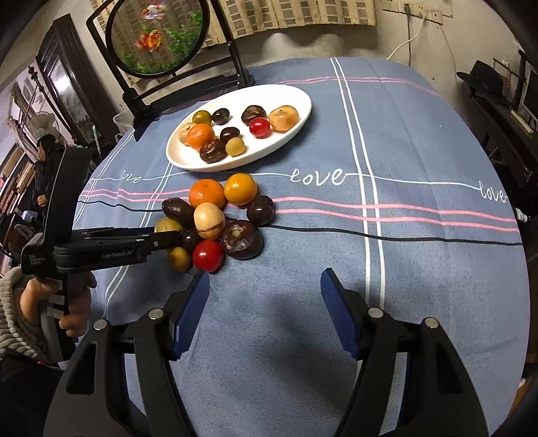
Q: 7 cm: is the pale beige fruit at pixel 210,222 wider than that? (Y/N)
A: N
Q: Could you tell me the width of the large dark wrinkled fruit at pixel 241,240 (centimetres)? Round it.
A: 4
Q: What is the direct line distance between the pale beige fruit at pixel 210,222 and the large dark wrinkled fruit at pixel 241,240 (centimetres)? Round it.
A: 4
